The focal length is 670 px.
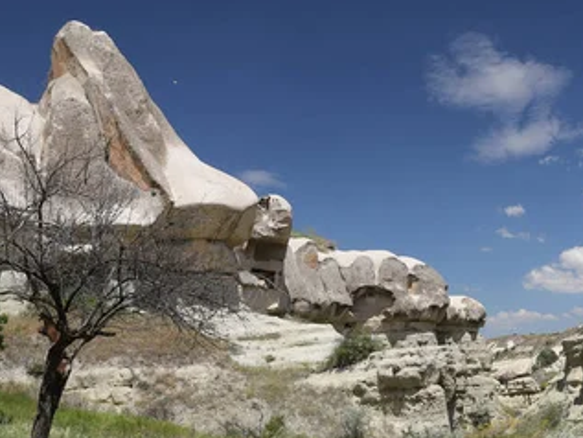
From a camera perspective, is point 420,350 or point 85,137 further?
point 85,137

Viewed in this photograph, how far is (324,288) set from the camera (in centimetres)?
4421

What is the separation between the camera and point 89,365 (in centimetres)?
2678

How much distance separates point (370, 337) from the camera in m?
26.7

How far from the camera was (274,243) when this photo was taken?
42192 millimetres

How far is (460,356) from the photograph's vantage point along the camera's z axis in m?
23.7

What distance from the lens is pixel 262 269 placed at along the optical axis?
41.8 metres

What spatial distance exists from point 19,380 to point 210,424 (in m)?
7.33

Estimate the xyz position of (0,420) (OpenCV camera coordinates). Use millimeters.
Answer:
(-7246, 5118, 17714)

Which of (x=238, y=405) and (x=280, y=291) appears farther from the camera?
(x=280, y=291)

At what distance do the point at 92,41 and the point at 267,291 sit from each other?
1636cm

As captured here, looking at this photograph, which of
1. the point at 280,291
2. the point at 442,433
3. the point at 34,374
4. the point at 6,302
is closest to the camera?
the point at 442,433

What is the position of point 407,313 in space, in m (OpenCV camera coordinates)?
(8.49, 6.95, 47.80)

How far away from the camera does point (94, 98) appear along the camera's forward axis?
34975 millimetres

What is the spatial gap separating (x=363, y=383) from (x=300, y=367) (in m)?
5.05

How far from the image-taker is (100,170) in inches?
1228

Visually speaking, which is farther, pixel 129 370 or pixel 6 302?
pixel 6 302

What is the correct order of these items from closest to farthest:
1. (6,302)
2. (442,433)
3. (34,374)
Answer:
(442,433)
(34,374)
(6,302)

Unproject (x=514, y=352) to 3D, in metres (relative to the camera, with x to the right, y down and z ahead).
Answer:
(18.96, 11.40, 54.42)

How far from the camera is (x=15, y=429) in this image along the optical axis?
51.1 ft

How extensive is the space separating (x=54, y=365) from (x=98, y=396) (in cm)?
1661

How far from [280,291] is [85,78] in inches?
624

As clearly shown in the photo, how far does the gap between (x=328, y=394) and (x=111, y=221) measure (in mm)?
15010
